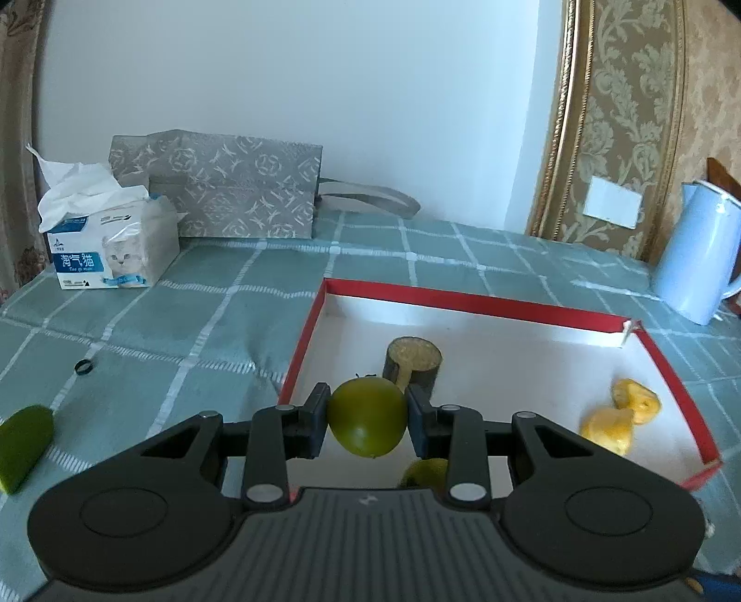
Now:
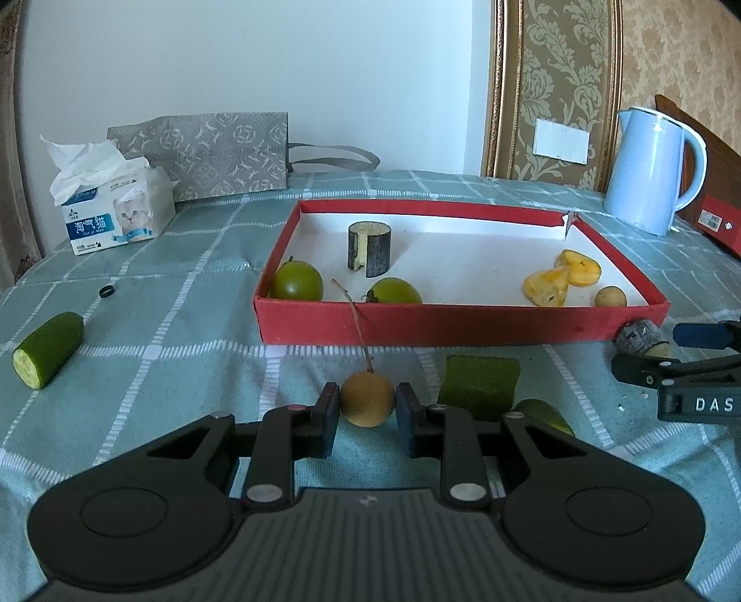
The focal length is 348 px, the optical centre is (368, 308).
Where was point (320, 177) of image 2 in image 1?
[351, 219]
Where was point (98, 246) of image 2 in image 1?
[86, 285]
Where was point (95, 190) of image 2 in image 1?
[85, 219]
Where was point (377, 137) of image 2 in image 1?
[418, 174]
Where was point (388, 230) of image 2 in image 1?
[437, 360]
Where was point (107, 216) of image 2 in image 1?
[95, 255]
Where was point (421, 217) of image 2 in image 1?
[469, 314]
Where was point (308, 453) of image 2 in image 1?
on the gripper
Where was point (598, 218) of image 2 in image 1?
[648, 305]
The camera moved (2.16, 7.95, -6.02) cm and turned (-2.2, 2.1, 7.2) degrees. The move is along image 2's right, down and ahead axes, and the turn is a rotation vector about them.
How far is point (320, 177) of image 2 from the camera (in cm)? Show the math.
Match in image 1: (351, 219)
Lens distortion: too large to triangulate
Depth ≈ 56.1 cm
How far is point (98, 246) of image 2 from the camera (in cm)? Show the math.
Match in image 1: (86, 285)
Lens distortion: too large to triangulate
Depth ≈ 33.1 cm
